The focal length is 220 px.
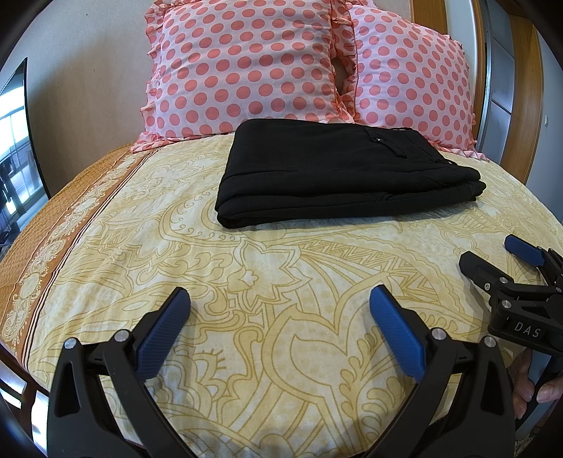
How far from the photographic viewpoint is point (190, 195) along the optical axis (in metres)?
0.208

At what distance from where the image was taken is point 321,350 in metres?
0.093

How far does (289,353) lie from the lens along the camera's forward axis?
9.2 cm

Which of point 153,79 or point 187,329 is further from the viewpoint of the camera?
point 153,79

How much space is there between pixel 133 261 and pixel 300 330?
0.130 m

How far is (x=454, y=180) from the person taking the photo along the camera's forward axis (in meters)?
0.179

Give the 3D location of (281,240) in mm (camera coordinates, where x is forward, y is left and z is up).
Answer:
(156, 0, -7)

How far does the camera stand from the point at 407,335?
2.66 inches

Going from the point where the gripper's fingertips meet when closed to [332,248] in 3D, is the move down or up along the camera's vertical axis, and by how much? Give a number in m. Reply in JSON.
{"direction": "up", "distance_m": 0.022}

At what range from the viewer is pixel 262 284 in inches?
4.94

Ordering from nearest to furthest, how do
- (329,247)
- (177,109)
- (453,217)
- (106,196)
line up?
(329,247), (453,217), (106,196), (177,109)

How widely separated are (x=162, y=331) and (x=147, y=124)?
56.8cm

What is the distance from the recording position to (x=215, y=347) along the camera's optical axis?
0.307ft

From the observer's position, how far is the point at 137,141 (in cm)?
43.5

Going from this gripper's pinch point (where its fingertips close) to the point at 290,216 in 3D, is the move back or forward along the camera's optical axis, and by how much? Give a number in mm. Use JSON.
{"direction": "forward", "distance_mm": 34}

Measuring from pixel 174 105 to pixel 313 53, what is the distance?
1.049 feet

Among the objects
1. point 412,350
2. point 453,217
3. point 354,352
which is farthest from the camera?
point 453,217

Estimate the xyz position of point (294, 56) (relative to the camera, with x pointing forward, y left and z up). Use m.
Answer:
(0.349, -0.029, 0.367)

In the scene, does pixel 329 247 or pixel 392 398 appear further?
pixel 329 247

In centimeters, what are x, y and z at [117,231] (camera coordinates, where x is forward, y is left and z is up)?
(16.4, 15.7, -0.1)

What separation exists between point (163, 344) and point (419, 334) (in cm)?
10.4

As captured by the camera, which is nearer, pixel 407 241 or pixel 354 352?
pixel 354 352

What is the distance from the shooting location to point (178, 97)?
356 millimetres

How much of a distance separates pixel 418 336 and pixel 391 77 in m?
0.523

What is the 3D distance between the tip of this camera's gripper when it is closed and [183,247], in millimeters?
77

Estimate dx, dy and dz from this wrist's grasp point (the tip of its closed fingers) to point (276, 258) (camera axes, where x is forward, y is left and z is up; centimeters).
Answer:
(1.1, 0.3, 1.6)

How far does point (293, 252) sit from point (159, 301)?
0.093m
